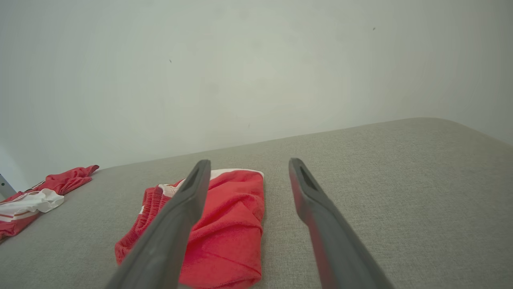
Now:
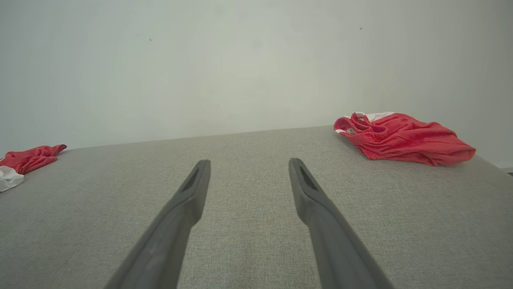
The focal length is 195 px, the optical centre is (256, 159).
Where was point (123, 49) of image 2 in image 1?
[145, 72]
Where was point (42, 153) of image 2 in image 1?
[78, 174]
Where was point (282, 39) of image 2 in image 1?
[295, 47]
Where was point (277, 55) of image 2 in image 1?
[291, 64]
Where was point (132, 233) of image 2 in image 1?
hidden
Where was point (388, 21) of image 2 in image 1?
[401, 19]
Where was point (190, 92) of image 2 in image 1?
[209, 107]
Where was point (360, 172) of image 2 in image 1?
[391, 173]
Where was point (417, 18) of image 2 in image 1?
[431, 13]
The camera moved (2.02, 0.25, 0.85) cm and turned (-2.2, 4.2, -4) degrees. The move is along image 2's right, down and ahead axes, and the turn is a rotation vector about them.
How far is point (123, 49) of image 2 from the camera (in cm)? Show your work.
Same point in image 1: (145, 72)
Lens distortion: small
With the camera's turn undone = (145, 72) rotated by (2.2, -4.2, 4) degrees = (130, 50)
Disparity in x = 130 - 123 = 7 px, too small to triangulate
Depth by eye ≈ 56.5 cm
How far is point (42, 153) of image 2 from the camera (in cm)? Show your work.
Same point in image 1: (78, 174)
Lens distortion: too large to triangulate
Depth by eye ≈ 49.0 cm
